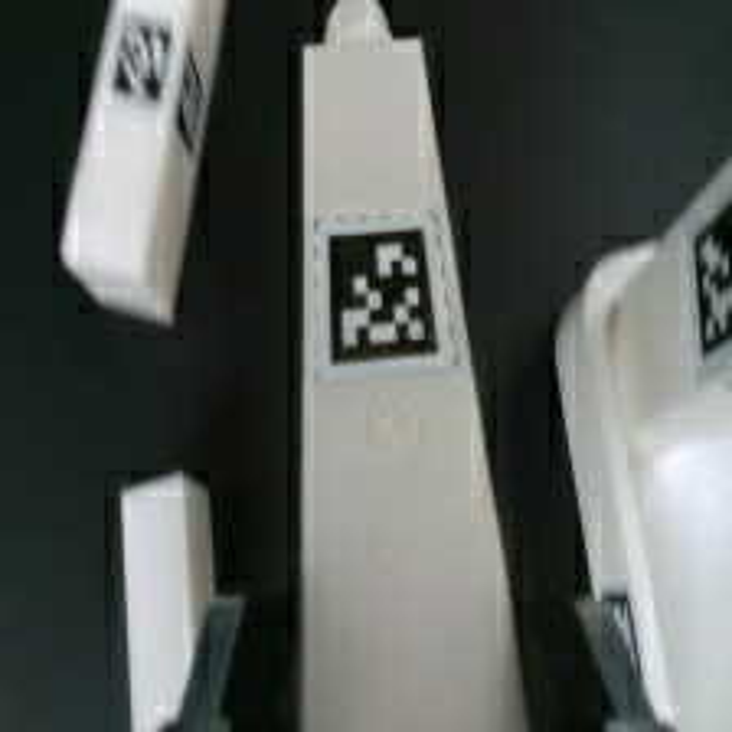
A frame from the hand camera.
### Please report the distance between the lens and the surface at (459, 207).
Approximately 222 mm

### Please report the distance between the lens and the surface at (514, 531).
Approximately 201 mm

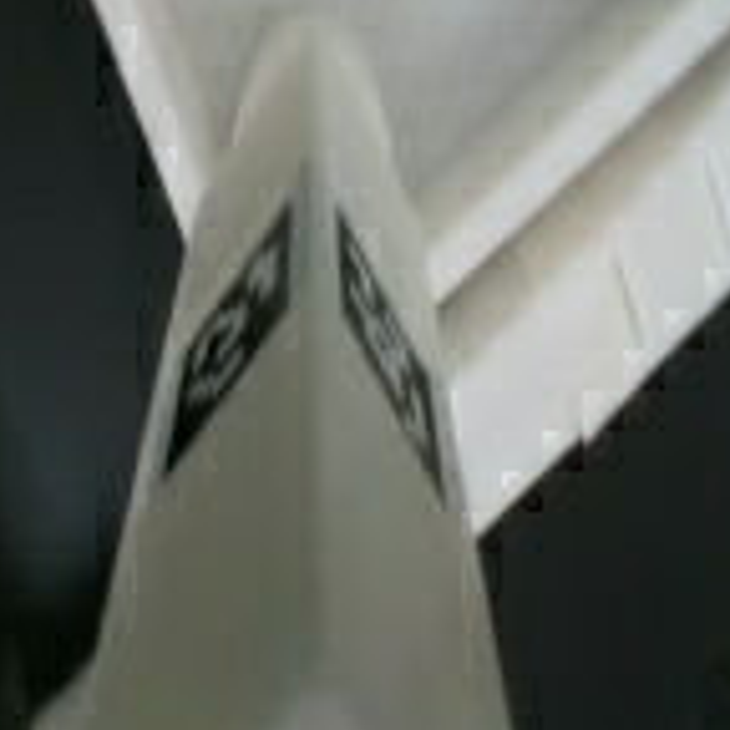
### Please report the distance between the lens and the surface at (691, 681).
Approximately 223 mm

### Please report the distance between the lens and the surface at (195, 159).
Approximately 177 mm

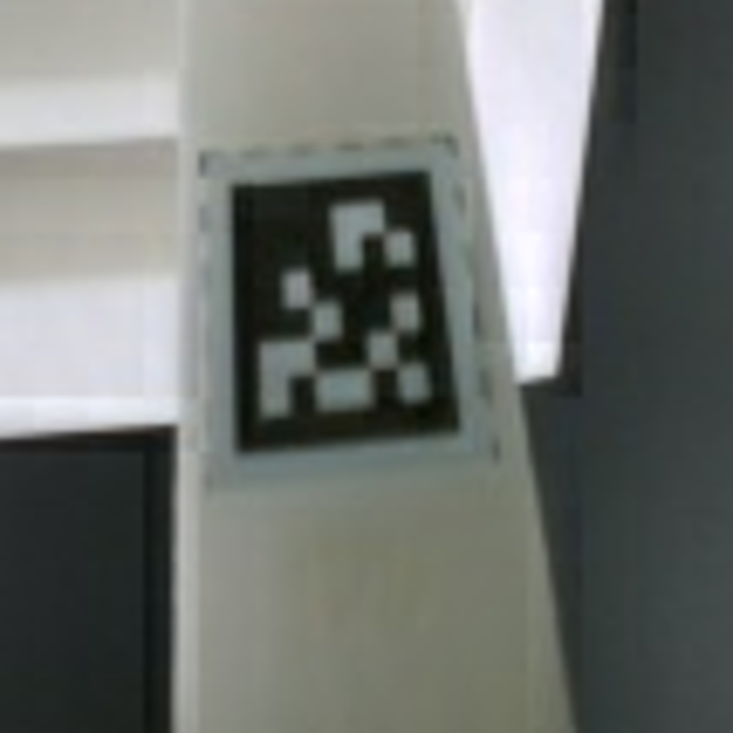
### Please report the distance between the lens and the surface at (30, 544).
Approximately 247 mm

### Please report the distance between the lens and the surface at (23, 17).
Approximately 177 mm

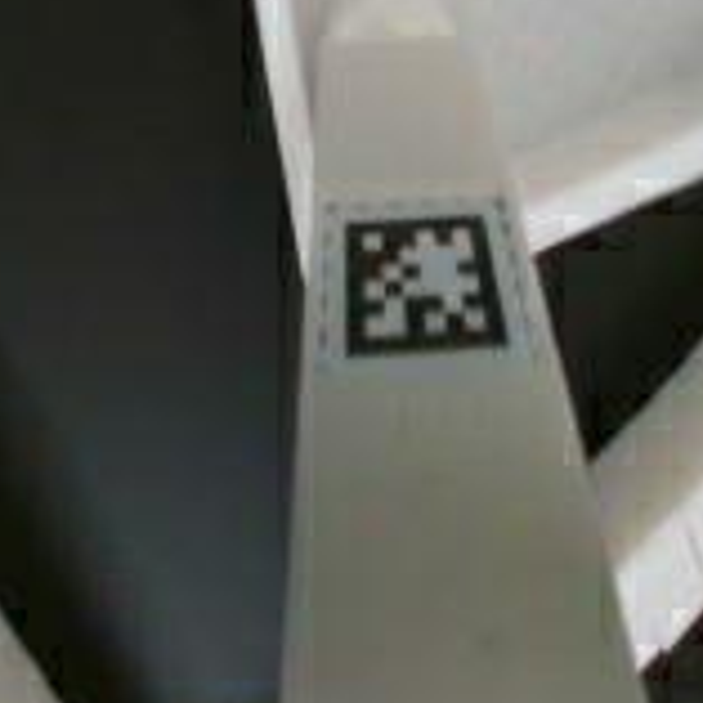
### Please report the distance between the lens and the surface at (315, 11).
Approximately 179 mm

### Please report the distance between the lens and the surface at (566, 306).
Approximately 202 mm

